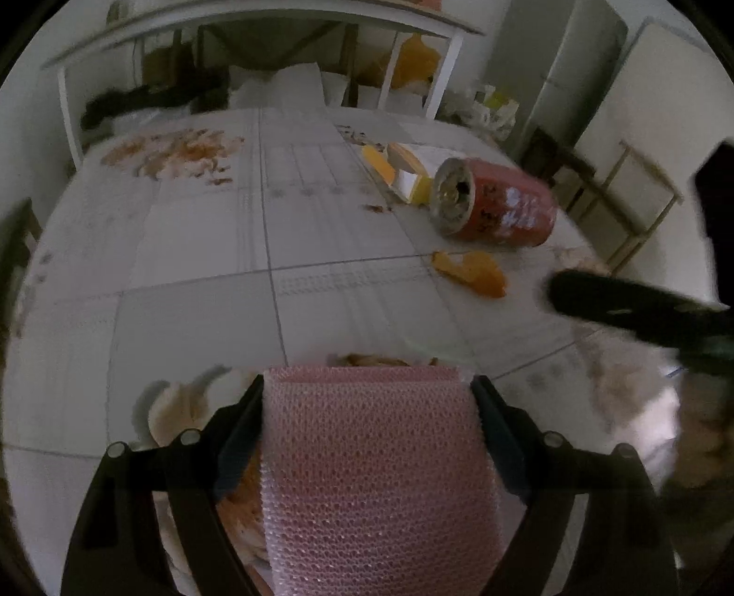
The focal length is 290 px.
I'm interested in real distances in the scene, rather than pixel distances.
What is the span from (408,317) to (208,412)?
0.117 meters

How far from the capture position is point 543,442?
65 mm

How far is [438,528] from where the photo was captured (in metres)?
0.068

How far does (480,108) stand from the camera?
1.159 metres

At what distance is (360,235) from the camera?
198 millimetres

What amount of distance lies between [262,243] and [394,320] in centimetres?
9.7

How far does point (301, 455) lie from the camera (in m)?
0.081

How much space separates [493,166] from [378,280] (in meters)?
0.122

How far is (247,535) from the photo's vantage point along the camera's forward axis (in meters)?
0.078

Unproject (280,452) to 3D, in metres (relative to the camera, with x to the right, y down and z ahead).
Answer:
(-0.028, 0.050, 0.081)

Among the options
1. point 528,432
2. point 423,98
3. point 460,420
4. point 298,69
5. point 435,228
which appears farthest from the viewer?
point 423,98

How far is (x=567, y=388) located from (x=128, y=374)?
26.3cm

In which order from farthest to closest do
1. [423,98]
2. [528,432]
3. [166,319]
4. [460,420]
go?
[423,98]
[166,319]
[460,420]
[528,432]

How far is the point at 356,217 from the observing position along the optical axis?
210mm

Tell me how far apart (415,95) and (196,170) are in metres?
1.530

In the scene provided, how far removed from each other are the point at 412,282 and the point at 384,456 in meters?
0.116

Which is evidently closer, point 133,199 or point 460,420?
point 460,420

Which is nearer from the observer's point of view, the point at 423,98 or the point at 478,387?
the point at 478,387

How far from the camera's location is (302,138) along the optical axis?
11.41 inches

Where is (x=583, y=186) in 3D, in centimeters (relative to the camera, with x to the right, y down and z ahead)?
(95.1, -50.0, 92.7)

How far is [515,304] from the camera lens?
189mm

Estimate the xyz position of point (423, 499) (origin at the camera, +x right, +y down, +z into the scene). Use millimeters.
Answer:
(18, 65, 75)
